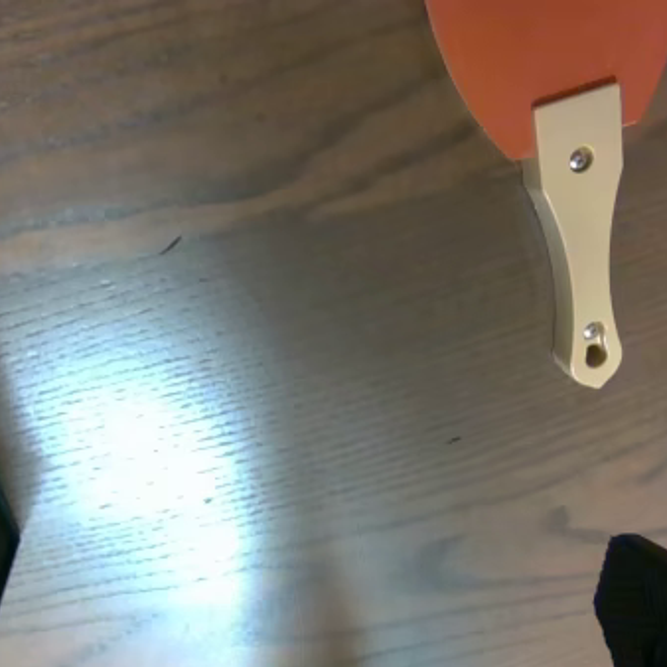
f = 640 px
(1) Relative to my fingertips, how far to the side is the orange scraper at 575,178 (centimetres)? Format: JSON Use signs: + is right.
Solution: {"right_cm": 10.9}
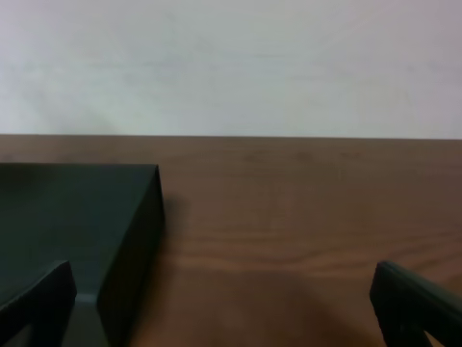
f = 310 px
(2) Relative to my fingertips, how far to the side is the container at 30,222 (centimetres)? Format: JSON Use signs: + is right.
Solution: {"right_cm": -16.5}
